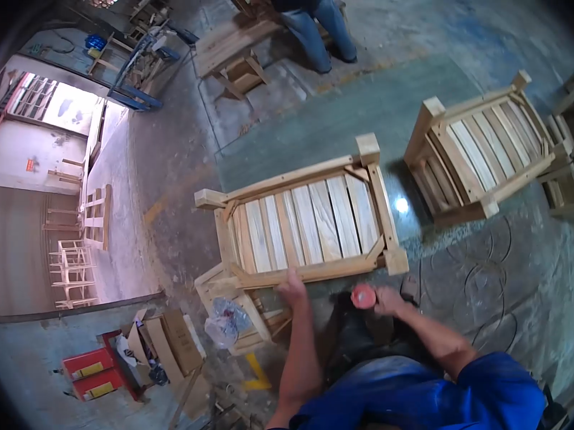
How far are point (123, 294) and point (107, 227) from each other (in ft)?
3.221

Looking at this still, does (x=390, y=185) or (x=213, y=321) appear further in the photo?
(x=213, y=321)

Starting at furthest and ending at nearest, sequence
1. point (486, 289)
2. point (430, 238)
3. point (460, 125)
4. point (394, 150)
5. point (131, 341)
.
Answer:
point (131, 341) → point (486, 289) → point (394, 150) → point (430, 238) → point (460, 125)

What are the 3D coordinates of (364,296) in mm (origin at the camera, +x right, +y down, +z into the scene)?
(218, 230, 568)

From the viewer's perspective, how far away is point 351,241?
54.0cm

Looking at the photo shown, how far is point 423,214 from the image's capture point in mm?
744

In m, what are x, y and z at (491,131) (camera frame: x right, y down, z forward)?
(0.589, -0.254, 0.394)

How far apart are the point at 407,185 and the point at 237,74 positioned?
158.1 centimetres

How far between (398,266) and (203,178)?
166.9 cm

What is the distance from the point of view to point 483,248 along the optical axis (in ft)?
3.057

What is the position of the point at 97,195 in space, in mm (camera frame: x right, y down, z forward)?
(-2976, -331, 2492)

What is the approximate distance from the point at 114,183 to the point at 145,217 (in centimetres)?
108.6

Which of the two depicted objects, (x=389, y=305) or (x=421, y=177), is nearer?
(x=389, y=305)

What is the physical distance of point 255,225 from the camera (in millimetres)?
643

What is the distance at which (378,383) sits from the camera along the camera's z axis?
0.867 feet

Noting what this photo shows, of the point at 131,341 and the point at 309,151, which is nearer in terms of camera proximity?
the point at 309,151

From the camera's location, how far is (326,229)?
1.864ft

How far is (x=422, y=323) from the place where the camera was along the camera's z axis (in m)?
0.411

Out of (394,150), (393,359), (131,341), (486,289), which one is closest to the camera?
(393,359)

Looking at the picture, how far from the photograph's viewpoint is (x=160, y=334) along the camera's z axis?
1.238m

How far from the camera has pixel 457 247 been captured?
1.004 meters

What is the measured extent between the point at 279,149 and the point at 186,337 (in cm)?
166.0

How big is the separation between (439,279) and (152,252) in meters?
2.372
